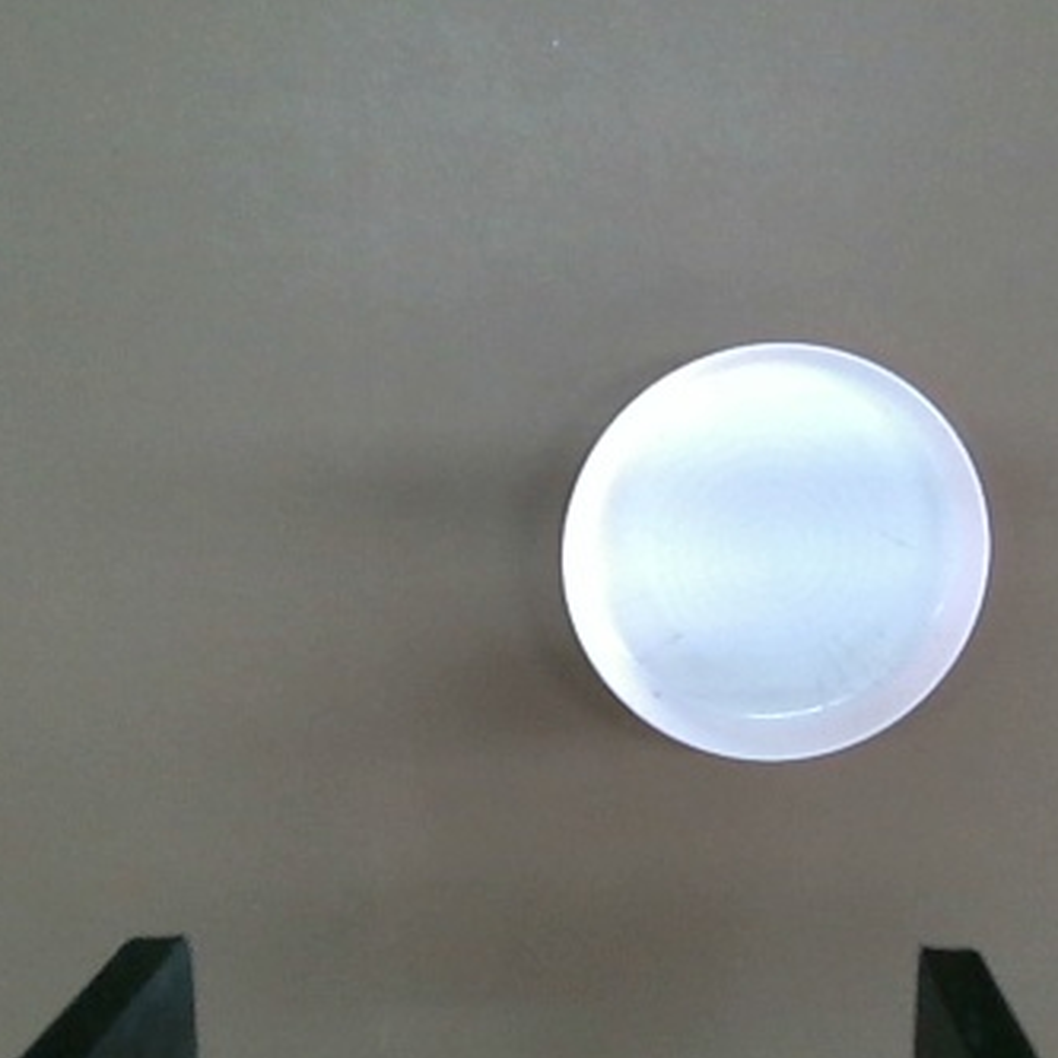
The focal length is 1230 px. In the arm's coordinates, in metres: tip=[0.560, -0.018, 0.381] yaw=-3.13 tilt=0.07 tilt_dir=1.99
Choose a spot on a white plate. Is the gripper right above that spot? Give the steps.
White plate: at (776, 541)
Spot straight below the gripper: (589, 516)
Gap right in the image ≈ 0.083 m
Gap up in the image ≈ -0.014 m
Image right, in the arm's axes = (cos(yaw), sin(yaw)) = (cos(-3.13), sin(-3.13)) = (-1.000, -0.012)
Image up, in the arm's axes = (-sin(yaw), cos(yaw)) = (0.012, -1.000)
Move = gap right × image right + gap up × image up = 0.083 × (-1.000, -0.012) + (-0.014) × (0.012, -1.000) = (-0.083, 0.013) m
Target = tip + move = (0.560, -0.018) + (-0.083, 0.013) = (0.477, -0.005) m
Length of the move = √((-0.083)² + 0.013²) = 0.084 m
Lined up (within 0.02 m)? 0.084 ≥ 0.02, so no
